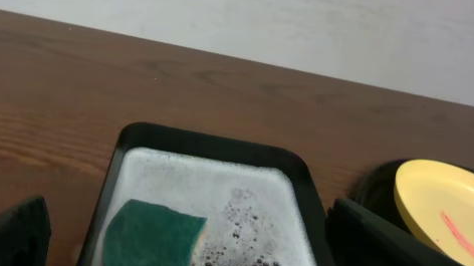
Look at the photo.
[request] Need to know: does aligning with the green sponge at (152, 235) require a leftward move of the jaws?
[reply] Yes
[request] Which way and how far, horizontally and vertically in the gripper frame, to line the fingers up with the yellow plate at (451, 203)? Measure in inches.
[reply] Right: 11.9 inches / down: 7.9 inches
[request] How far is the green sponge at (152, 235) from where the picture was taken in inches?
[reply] 9.1 inches
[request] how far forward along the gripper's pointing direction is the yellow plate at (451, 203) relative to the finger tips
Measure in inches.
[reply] 8.3 inches
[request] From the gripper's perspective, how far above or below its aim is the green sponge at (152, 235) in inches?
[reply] Down: 4.6 inches
